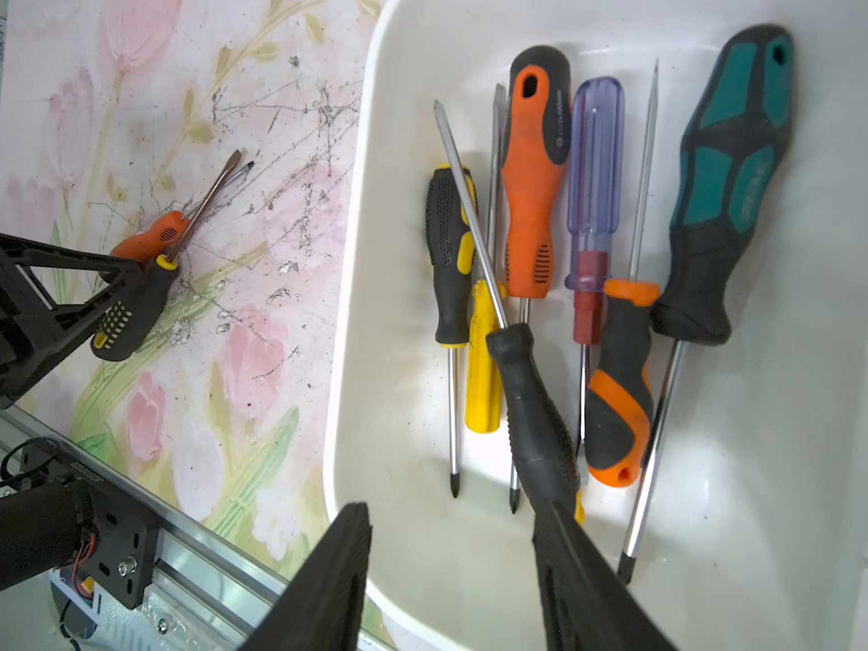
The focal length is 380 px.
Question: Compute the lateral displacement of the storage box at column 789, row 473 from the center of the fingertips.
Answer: It comes to 10.7 cm to the right.

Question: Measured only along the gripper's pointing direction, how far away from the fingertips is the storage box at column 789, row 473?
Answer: The storage box at column 789, row 473 is 2.3 cm ahead.

